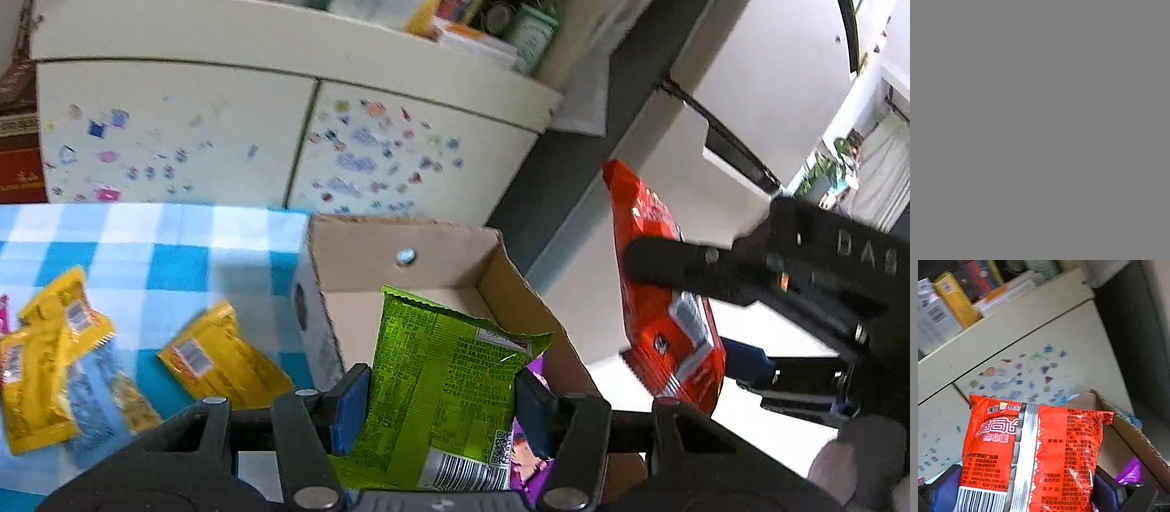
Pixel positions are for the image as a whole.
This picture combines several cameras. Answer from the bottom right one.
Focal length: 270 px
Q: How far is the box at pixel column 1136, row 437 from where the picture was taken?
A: 31.1 cm
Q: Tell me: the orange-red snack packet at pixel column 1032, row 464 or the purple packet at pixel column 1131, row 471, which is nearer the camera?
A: The orange-red snack packet
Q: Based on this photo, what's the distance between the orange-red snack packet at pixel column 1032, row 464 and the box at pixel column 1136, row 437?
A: 22.0 cm
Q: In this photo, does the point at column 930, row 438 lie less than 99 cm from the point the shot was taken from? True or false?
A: True
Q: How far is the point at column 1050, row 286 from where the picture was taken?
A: 41.1 cm
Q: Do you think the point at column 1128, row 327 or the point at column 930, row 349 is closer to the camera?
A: The point at column 930, row 349
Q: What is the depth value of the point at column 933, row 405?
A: 44.0 cm
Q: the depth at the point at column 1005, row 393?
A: 47.2 cm
